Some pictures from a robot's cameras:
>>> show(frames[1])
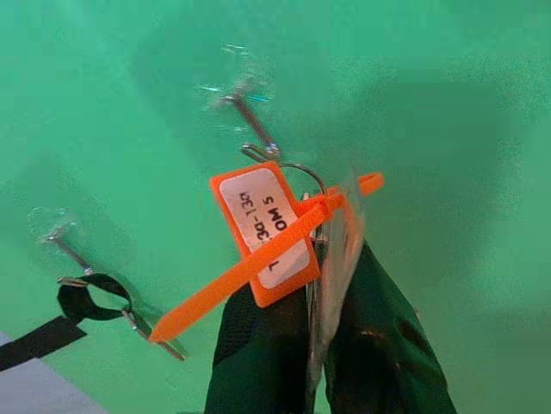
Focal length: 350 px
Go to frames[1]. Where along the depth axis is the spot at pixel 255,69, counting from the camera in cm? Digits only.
11.1
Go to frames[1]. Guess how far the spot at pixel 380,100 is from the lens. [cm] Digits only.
11.0
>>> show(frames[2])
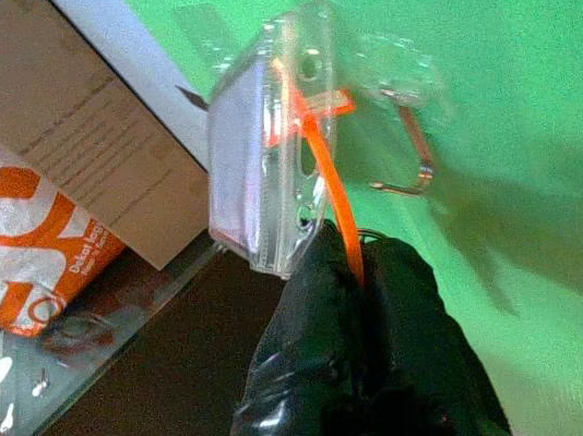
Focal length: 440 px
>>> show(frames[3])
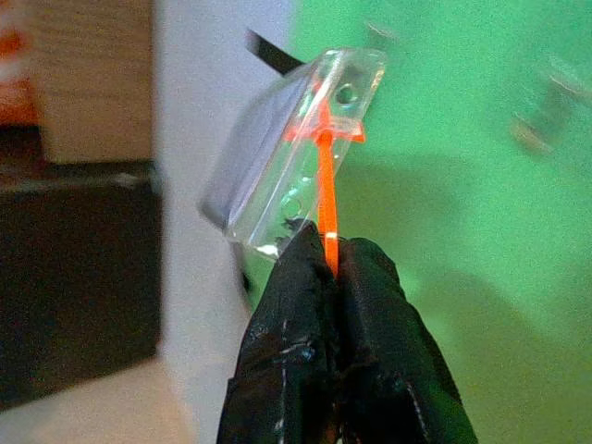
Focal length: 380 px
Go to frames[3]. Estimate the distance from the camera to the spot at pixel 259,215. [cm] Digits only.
12.1
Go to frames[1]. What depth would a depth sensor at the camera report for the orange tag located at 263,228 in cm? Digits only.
8.0
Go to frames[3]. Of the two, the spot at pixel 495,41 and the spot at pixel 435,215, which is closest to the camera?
spot at pixel 495,41
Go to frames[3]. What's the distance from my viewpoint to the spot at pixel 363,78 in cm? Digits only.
11.5
